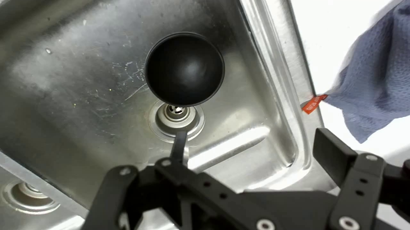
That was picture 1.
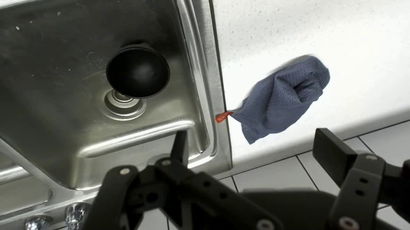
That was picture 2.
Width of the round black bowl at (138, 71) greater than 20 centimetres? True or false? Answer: False.
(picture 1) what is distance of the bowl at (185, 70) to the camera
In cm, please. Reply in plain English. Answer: It's roughly 37.9 centimetres from the lens.
